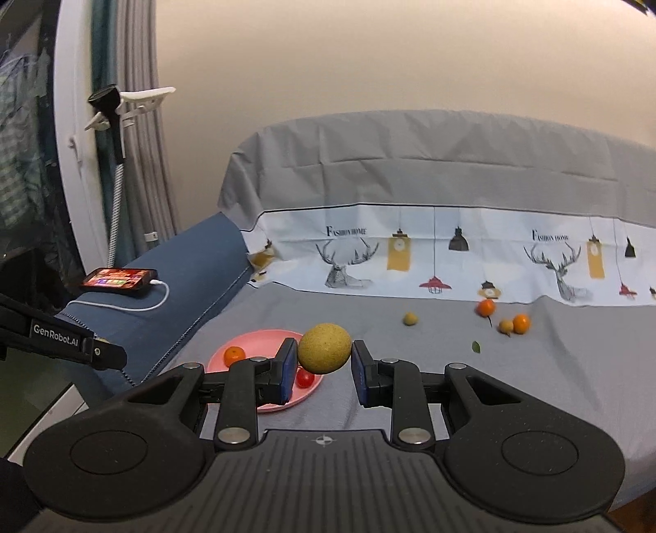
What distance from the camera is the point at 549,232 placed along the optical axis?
0.713 metres

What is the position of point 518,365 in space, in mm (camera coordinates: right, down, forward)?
(339, 159, 448)

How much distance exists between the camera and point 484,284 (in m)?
0.699

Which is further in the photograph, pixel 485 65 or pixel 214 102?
pixel 214 102

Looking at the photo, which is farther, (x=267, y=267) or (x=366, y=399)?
(x=267, y=267)

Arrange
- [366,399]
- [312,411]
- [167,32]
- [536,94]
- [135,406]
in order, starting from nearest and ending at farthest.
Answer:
[135,406] → [366,399] → [312,411] → [536,94] → [167,32]

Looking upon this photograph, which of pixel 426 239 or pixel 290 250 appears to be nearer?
pixel 426 239

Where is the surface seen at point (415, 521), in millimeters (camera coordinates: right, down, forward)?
(14, 38, 35)

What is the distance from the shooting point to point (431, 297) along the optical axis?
2.247 feet

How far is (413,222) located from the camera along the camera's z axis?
0.812 m

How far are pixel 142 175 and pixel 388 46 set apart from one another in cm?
98.0

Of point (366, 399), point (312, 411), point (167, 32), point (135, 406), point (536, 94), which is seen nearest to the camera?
point (135, 406)

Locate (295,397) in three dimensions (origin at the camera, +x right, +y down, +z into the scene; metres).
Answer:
(-0.045, 0.186, 0.441)

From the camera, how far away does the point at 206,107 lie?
995mm

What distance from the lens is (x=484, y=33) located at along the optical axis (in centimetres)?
66.7

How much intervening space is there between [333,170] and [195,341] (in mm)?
571

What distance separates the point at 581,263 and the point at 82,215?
175.3 centimetres

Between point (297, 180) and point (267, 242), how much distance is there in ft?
0.645

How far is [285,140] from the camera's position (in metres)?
0.844

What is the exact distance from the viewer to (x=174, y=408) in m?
0.065

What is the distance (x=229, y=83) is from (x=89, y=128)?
0.544m

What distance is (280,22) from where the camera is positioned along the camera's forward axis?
80.9cm

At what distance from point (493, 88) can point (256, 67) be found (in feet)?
2.665
